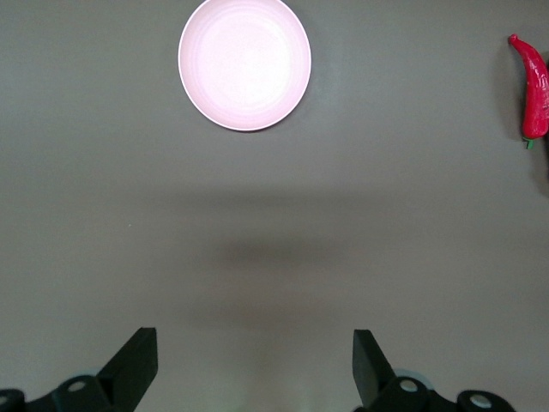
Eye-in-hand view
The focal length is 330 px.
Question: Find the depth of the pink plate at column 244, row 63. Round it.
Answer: 20 in.

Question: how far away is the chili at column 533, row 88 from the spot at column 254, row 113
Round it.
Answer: 17 in.

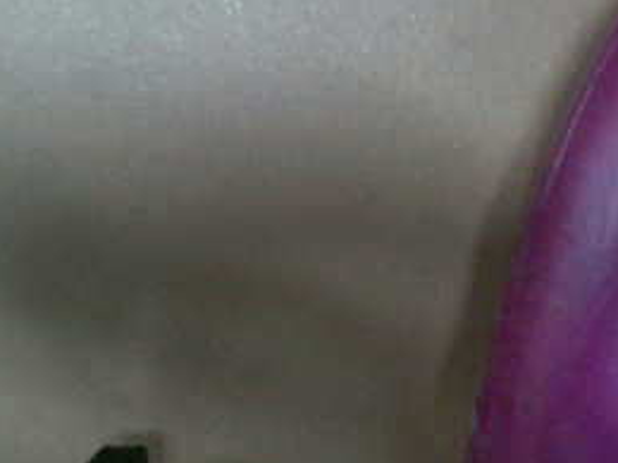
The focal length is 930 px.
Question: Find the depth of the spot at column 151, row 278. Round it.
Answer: 6 in.

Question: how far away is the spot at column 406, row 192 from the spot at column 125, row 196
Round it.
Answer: 2 in.

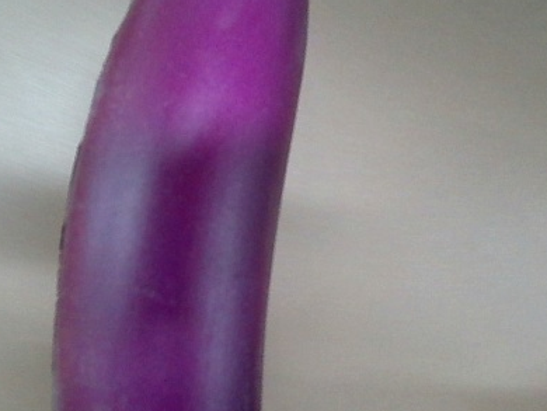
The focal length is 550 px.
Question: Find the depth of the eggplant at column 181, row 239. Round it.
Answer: 4 in.

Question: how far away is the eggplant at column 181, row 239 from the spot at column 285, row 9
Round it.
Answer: 2 in.

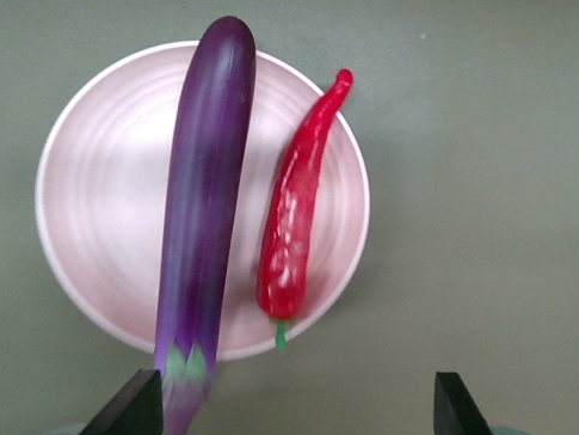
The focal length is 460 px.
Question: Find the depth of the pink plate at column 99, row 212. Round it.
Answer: 12 in.

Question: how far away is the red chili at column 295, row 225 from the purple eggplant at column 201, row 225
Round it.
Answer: 2 in.

